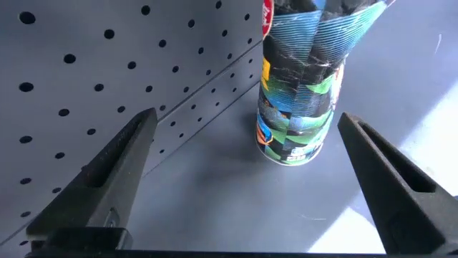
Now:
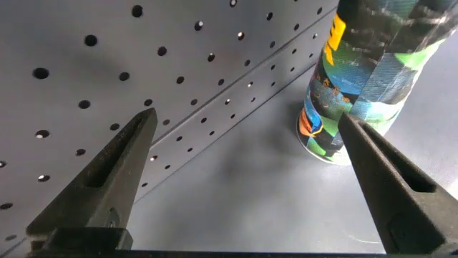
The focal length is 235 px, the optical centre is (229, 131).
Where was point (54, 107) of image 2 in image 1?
[38, 115]
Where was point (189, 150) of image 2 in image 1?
[161, 151]
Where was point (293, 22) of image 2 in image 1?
[247, 37]
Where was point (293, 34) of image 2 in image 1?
[247, 47]
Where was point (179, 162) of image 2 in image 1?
[152, 163]
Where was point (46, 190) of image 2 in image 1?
[28, 193]
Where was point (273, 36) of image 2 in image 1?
[229, 49]
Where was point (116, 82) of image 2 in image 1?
[94, 91]
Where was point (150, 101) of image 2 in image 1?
[123, 108]
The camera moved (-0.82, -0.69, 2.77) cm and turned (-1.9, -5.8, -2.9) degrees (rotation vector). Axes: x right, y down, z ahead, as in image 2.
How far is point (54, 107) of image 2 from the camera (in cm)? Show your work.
Match in image 1: (38, 115)
Lens distortion: small
Corrected for the turn = (38, 115) rotated by (1.9, 5.8, 2.9) degrees = (75, 100)
Parallax in x = 75 - 54 = 21 px
Pixels from centre = 75 - 229 = -154 px
Depth = (focal length · move right - pixels from centre · move ahead) / parallax = (235 · (-0.82) - (-154) · 2.77) / 21 = (-192.7 - (-426.58)) / 21 = 233.88 / 21 = 11.1 cm
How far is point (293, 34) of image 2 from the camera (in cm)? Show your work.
Match in image 1: (247, 47)
Lens distortion: small
Corrected for the turn = (247, 47) rotated by (1.9, 5.8, 2.9) degrees = (276, 39)
Parallax in x = 276 - 293 = -17 px
Pixels from centre = 276 - 229 = 47 px
Depth = (focal length · move right - pixels from centre · move ahead) / parallax = (235 · (-0.82) - 47 · 2.77) / (-17) = (-192.7 - 130.19) / (-17) = -322.89 / (-17) = 19.0 cm
